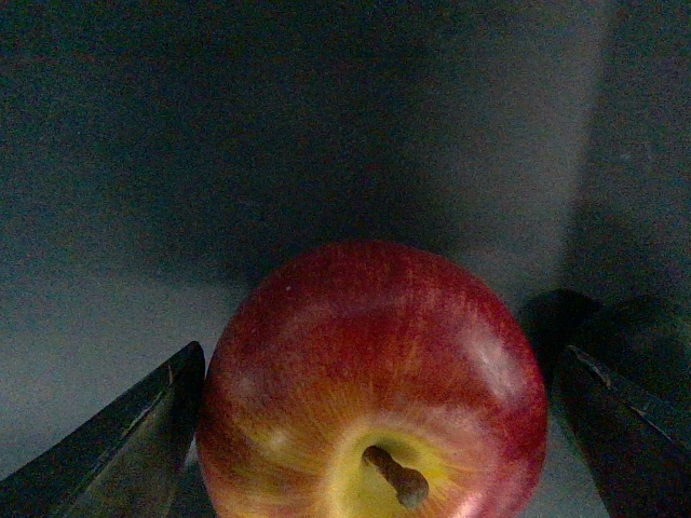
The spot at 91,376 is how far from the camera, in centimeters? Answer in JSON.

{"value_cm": 13.1}

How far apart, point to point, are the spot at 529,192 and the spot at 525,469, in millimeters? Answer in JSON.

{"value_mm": 87}

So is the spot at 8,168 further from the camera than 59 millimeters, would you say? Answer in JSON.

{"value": true}

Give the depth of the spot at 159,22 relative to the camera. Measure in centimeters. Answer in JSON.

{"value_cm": 12.1}

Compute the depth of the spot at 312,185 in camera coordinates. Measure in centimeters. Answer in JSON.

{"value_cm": 13.1}

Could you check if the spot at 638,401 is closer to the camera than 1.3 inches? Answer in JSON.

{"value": false}

